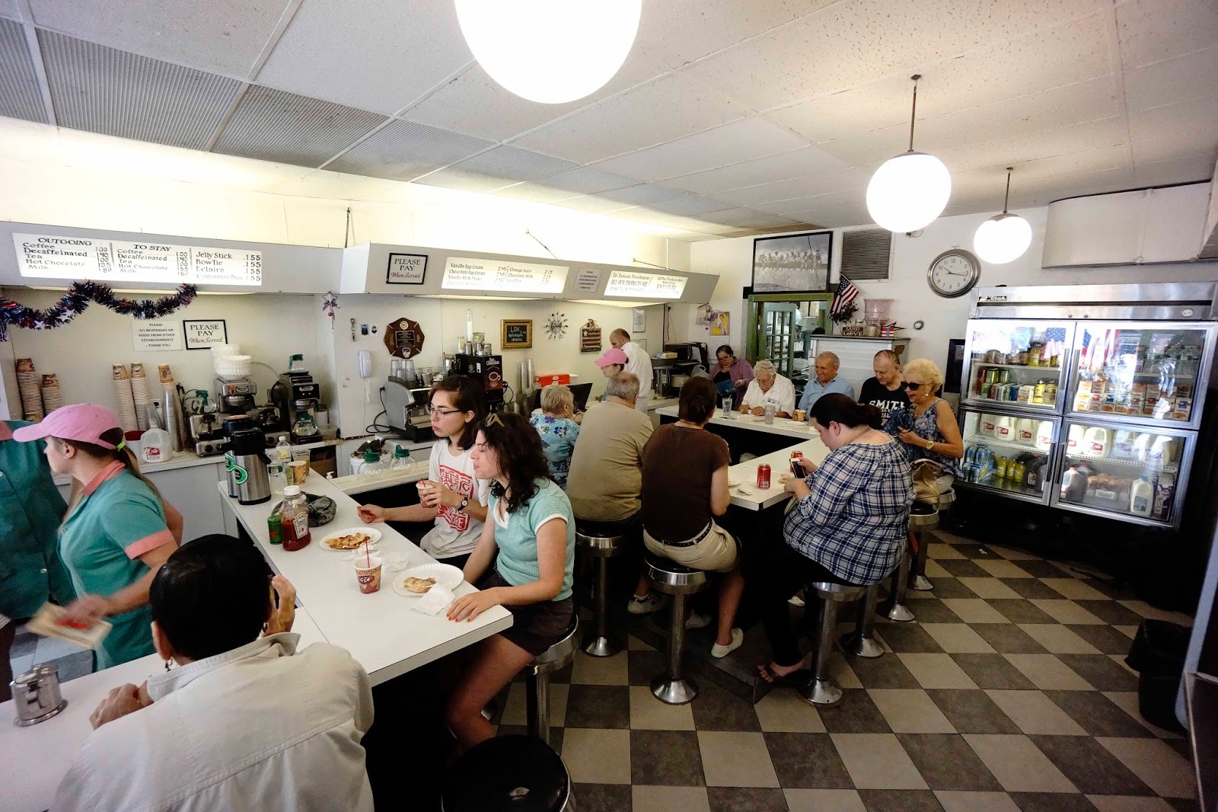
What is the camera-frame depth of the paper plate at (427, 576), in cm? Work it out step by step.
Edge pixels: (392, 586), (463, 573)
Real size across the view: about 26.2 cm
Size in the image = sqrt((463 - 392)^2 + (586 - 573)^2) = 72 px
Focal length: about 530 px
Distance = focal length * real size / size in the image = 530 * 26.2 / 72 = 192.9 cm
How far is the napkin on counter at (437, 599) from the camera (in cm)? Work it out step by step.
Edge pixels: (446, 585), (420, 612)
Real size across the view: about 12.3 cm
Size in the image = sqrt((446 - 420)^2 + (612 - 585)^2) = 37 px
Distance = focal length * real size / size in the image = 530 * 12.3 / 37 = 176.2 cm
